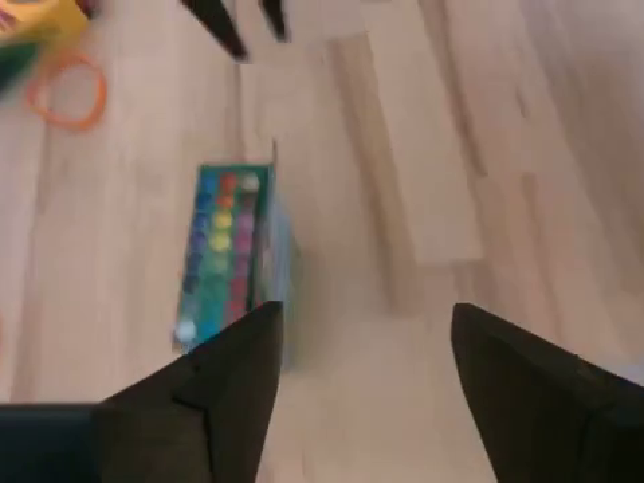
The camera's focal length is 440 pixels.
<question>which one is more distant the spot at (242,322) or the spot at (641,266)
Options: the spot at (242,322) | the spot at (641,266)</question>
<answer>the spot at (641,266)</answer>
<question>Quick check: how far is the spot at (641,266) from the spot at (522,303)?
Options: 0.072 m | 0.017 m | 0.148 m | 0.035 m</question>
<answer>0.072 m</answer>
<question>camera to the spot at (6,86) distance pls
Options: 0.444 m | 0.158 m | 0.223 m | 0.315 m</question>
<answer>0.315 m</answer>
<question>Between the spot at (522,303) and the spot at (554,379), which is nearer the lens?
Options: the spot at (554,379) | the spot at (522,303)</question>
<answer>the spot at (554,379)</answer>
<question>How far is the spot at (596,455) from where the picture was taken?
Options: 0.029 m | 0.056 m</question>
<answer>0.056 m</answer>
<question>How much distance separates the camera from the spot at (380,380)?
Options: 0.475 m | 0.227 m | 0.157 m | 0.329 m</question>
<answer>0.227 m</answer>
